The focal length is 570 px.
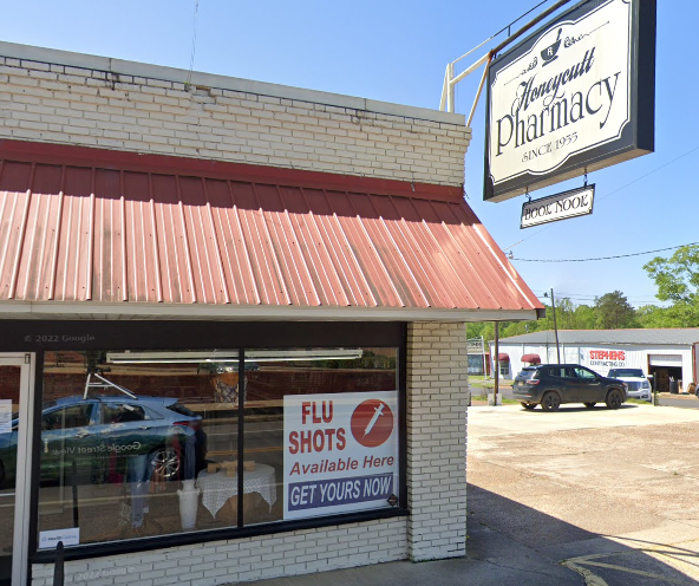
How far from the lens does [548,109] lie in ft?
20.4

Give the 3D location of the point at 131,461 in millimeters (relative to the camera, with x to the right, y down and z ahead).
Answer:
(-2097, 1619, 5386)

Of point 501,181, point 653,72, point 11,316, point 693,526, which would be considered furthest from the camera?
point 693,526

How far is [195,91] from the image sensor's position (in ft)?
19.0

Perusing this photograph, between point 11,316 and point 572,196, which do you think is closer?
point 11,316

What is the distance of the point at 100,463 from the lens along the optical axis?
5251 mm

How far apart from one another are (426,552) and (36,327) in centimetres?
450

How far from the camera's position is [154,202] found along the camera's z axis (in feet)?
17.0

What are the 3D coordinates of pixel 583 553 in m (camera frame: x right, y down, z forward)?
(2.84, 3.17, 7.03)

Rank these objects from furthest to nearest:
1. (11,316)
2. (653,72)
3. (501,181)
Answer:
(501,181) → (653,72) → (11,316)

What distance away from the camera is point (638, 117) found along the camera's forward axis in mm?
5280

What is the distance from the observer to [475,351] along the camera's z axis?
71.1 meters

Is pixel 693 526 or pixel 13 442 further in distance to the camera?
pixel 693 526

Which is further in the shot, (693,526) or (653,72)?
(693,526)

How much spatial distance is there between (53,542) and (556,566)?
16.6ft

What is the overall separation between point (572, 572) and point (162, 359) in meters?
4.76

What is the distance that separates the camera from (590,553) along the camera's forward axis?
7.03 metres

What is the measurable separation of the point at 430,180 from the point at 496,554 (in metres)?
4.35

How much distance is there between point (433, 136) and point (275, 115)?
1.92 metres

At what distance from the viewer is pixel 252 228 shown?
5.34 meters

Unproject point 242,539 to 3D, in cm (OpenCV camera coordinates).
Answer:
(-103, 237, 542)

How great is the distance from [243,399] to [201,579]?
169 cm

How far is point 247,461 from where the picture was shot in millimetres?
5583
